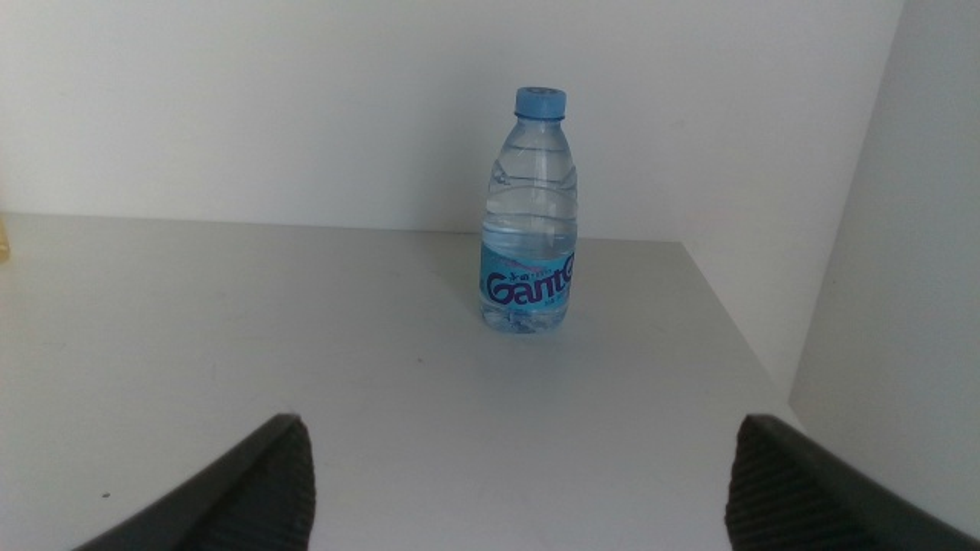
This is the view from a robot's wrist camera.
Estimate the distance from the fingertips to the bottle at pixel column 532, row 193.
=> 36 cm
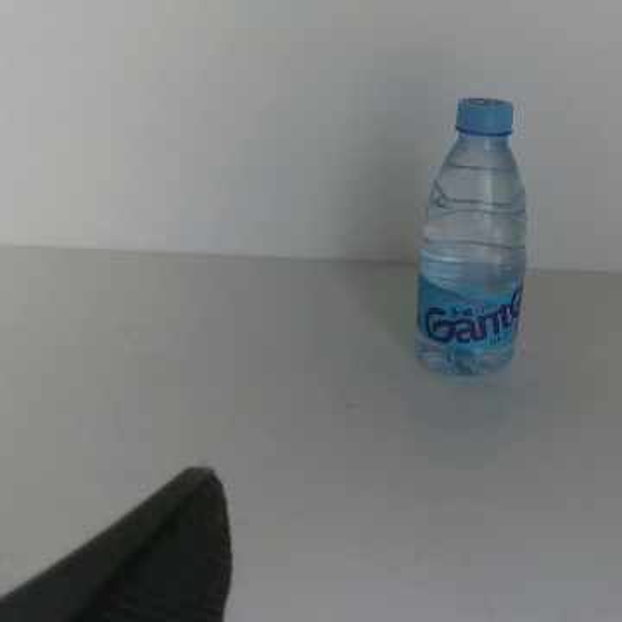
Estimate the distance from the fingertips to the bottle at pixel column 472, row 247.
=> 36 cm
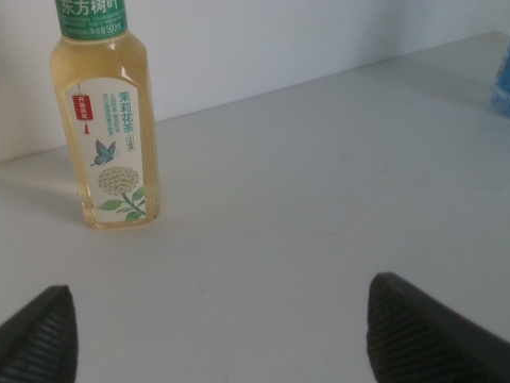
Estimate the distance from the fingertips to the bottle at pixel column 99, row 59.
=> 22 cm
